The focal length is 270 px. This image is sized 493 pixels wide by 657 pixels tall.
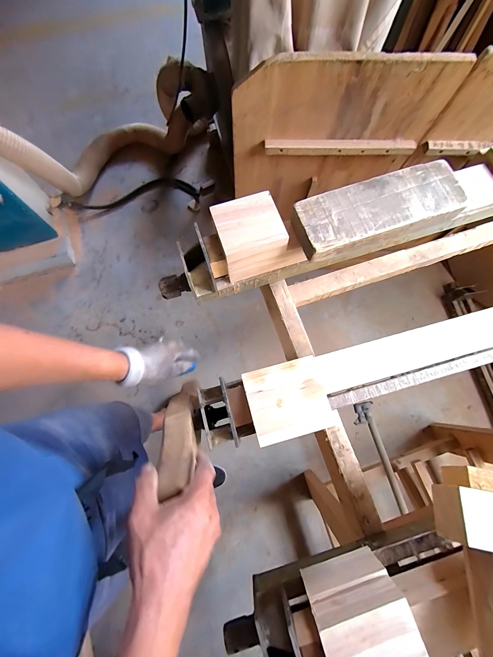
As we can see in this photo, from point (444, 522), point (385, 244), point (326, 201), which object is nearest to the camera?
point (444, 522)

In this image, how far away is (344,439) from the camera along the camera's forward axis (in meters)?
0.53

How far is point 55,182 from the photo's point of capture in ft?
4.37

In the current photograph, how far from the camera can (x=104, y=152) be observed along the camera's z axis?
5.551ft

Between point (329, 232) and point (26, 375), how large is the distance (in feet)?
1.68

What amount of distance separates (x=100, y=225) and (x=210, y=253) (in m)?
1.41

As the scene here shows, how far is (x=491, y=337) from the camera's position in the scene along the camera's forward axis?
19.24 inches

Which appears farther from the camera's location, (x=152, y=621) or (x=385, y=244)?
(x=385, y=244)

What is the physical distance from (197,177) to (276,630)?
1.83 m

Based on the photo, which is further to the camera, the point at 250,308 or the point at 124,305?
the point at 124,305

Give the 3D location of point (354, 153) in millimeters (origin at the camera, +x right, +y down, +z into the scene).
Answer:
(282, -458, 703)

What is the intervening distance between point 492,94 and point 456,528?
837mm

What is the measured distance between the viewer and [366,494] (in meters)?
0.50

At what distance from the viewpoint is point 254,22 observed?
585 millimetres

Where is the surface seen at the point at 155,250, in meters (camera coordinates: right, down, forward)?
(-0.508, -0.436, 1.501)

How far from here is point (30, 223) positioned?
1.31 meters

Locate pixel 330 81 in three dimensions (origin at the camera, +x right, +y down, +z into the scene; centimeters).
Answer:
(17.5, -51.4, 55.6)

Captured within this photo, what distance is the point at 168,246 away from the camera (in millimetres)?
1505

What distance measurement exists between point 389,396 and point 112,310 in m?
1.49

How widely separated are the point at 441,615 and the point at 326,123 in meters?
0.94

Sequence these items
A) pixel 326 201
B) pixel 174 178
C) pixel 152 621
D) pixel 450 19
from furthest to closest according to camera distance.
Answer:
pixel 174 178, pixel 450 19, pixel 326 201, pixel 152 621

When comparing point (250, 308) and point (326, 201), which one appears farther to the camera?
point (250, 308)

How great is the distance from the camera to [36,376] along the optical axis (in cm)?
37.6
